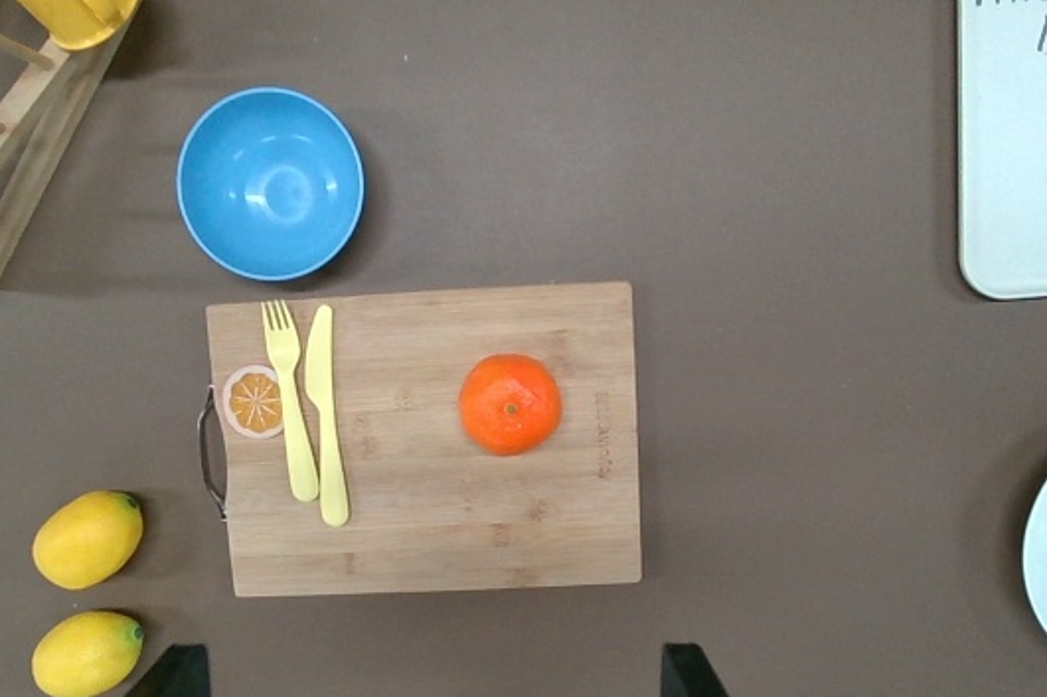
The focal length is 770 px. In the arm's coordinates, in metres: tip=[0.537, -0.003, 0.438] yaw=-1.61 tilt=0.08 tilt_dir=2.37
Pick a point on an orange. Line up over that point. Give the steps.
Orange: pixel (508, 397)
Spot straight below the gripper: (499, 383)
Offset right in the picture ~ 0.006 m
Offset up in the picture ~ -0.010 m
Picture right, in the arm's axes = (cos(yaw), sin(yaw)) = (cos(-1.61), sin(-1.61)) = (-0.039, -0.999)
Picture up, in the arm's axes = (-sin(yaw), cos(yaw)) = (0.999, -0.039)
Move = offset right * picture right + offset up * picture up = 0.006 * (-0.039, -0.999) + (-0.010) * (0.999, -0.039) = (-0.010, -0.006) m
New position = tip + move = (0.537, -0.003) + (-0.010, -0.006) = (0.527, -0.009) m
Length of the move = sqrt((-0.010)**2 + (-0.006)**2) = 0.012 m
Already lined up (within 0.02 m)? 0.012 < 0.02, so yes
